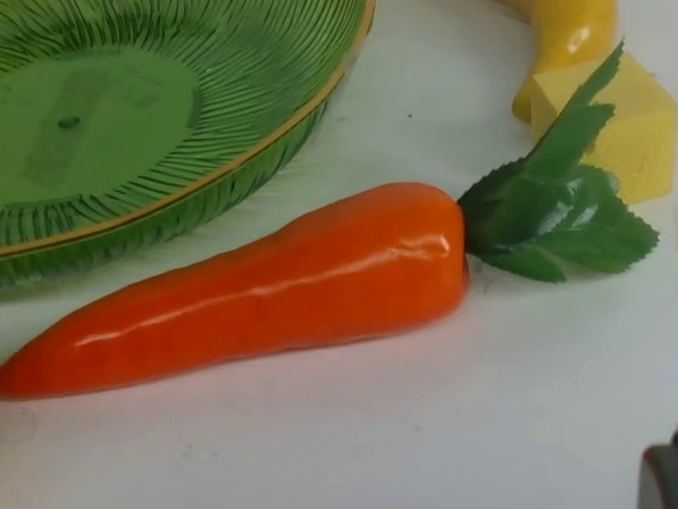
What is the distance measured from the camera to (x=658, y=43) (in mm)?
395

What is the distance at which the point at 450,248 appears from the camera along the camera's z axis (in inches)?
11.30

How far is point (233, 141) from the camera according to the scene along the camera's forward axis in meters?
0.38

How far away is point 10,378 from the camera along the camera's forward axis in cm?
29.8

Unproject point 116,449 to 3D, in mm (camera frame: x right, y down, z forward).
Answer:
(-61, 54, 287)

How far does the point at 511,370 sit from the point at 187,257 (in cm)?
11.8

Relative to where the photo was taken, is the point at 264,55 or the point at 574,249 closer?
the point at 574,249

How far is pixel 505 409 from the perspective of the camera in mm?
276

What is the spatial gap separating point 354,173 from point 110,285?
0.303 ft

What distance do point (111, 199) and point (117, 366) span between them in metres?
0.09

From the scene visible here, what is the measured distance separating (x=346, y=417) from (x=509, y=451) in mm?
46

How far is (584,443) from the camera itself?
264 mm

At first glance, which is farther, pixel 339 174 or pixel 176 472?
pixel 339 174

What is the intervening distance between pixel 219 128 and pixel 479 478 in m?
0.19

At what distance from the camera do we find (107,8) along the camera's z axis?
0.46 metres

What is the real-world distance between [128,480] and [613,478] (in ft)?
0.42

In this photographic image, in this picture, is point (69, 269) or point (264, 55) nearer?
point (69, 269)

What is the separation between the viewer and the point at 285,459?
0.903 feet

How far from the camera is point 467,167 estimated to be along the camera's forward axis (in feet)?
1.17

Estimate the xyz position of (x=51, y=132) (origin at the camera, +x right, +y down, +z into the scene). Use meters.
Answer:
(-0.111, -0.047, 0.407)

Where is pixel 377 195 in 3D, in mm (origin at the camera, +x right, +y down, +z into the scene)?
(11, -17, 299)
